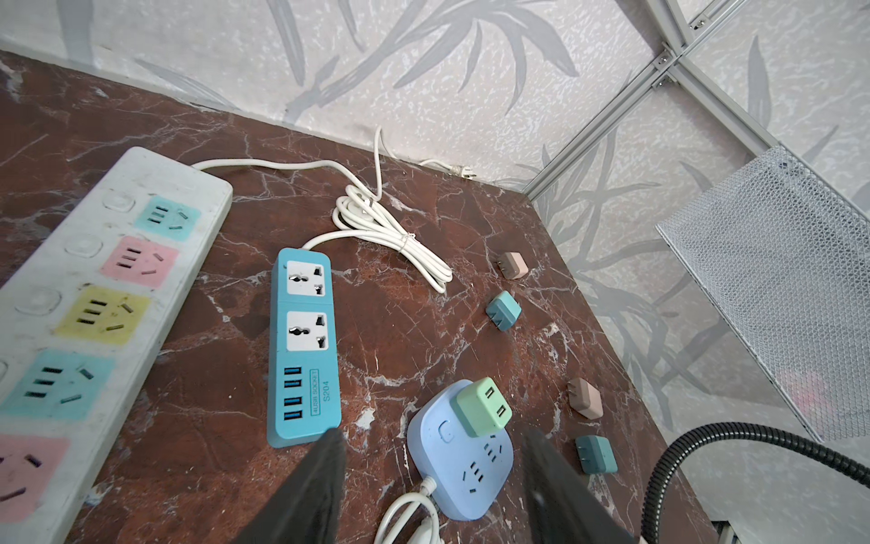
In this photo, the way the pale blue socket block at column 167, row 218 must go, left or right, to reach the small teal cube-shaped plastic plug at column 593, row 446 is right.
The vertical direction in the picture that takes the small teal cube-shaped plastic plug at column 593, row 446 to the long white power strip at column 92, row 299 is up.
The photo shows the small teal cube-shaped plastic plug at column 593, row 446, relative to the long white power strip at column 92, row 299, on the right.
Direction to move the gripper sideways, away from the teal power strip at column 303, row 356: right.
